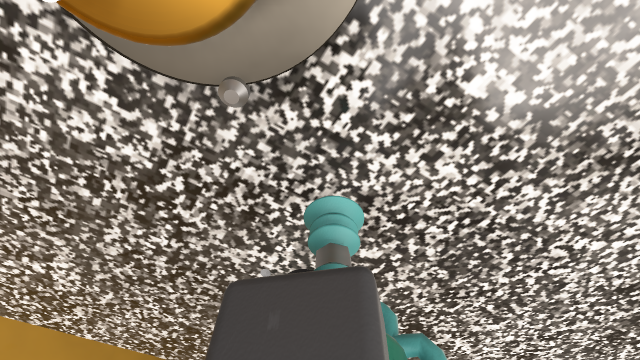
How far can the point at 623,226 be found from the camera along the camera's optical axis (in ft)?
0.635

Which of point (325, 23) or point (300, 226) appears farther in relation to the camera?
point (300, 226)

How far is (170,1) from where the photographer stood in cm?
7.7

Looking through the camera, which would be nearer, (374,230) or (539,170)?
(539,170)

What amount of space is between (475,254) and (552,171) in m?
0.071

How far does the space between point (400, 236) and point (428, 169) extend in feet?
0.173

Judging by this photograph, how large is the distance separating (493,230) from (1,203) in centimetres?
29.8

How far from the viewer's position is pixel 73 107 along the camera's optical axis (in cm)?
15.6

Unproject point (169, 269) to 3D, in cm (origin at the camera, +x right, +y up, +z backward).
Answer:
(-10.7, -6.4, -23.3)

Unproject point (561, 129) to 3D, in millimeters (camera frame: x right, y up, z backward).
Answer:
(115, 24, -155)

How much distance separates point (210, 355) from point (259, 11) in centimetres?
10.7

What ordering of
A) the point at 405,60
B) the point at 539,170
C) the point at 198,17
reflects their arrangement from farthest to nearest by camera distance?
1. the point at 539,170
2. the point at 405,60
3. the point at 198,17

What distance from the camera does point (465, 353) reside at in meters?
0.300

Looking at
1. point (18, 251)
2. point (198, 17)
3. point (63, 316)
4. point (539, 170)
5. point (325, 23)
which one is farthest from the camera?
point (63, 316)

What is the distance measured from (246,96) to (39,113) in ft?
0.360

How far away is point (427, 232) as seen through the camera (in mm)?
202

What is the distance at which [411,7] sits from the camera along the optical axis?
12.5cm

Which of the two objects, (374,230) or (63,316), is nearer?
(374,230)

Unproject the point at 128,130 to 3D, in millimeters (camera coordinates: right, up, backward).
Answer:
(-95, 25, -163)

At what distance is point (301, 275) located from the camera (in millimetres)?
66

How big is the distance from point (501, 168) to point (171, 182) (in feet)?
0.584

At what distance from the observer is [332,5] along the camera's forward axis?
0.370ft

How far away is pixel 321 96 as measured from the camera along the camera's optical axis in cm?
14.8
